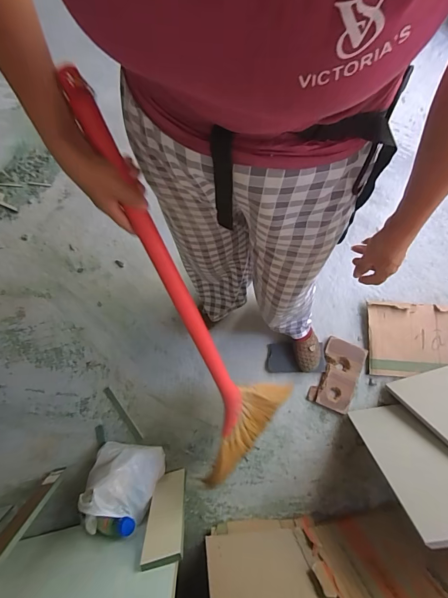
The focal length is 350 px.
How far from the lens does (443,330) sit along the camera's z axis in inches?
46.62

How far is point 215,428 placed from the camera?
3.622 feet

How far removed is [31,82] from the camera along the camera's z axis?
0.361m

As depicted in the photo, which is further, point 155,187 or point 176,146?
point 155,187

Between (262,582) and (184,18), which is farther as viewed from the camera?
(262,582)

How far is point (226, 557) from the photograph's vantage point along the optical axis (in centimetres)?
90.0

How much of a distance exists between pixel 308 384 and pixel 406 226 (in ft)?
2.673

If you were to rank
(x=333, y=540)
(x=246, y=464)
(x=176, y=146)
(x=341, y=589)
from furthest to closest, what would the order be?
(x=246, y=464) > (x=333, y=540) > (x=341, y=589) > (x=176, y=146)

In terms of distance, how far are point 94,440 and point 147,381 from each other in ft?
0.851

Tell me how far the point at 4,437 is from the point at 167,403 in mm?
581

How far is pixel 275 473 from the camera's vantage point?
109.1 cm

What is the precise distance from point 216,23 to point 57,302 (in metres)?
1.203

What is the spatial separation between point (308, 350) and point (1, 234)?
3.893 ft

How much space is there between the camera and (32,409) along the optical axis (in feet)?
3.708

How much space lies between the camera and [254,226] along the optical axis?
499 mm

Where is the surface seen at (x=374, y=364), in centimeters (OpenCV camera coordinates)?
(49.7, 21.7, 115.2)

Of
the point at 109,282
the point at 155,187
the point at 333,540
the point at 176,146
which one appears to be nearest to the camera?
the point at 176,146

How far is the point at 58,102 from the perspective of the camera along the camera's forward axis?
0.382 meters

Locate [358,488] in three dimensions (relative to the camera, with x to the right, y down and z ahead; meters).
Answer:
(0.420, 0.592, 1.089)

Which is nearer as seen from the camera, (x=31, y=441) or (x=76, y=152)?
(x=76, y=152)

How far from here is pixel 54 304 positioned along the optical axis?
120.9cm

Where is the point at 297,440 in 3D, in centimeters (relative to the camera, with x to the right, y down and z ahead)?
(23.4, 45.1, 110.9)

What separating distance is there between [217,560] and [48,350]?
2.680 ft
